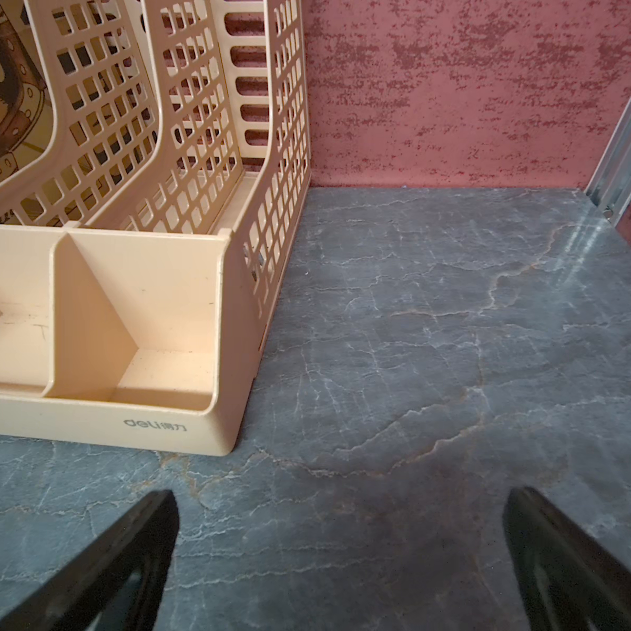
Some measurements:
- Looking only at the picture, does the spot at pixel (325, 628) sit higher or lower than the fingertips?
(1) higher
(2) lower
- 2
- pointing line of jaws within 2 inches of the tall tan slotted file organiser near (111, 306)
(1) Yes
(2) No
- 2
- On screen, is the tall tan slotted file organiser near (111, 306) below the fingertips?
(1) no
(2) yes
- 1
